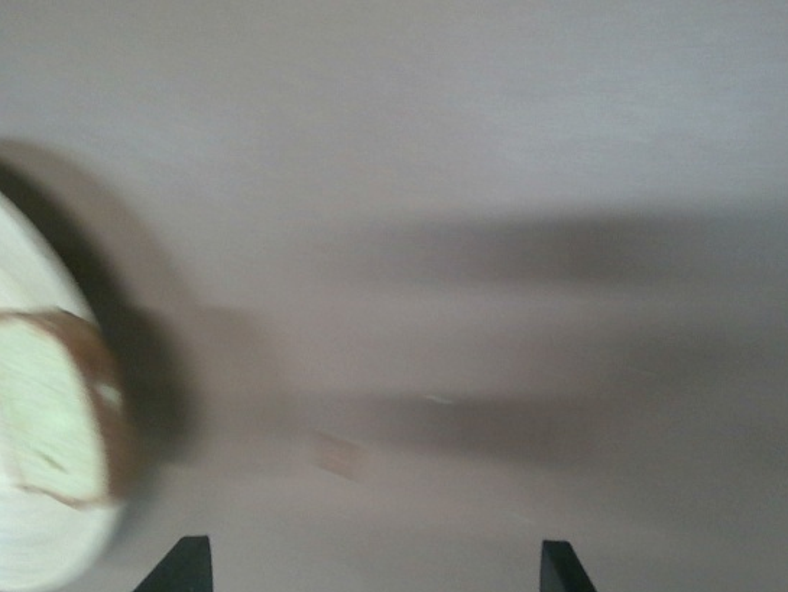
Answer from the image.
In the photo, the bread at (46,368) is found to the left of the gripper.
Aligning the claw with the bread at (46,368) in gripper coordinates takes 18.3 centimetres to the left and 3.5 centimetres up.
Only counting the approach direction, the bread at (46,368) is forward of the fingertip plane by 13.4 centimetres.
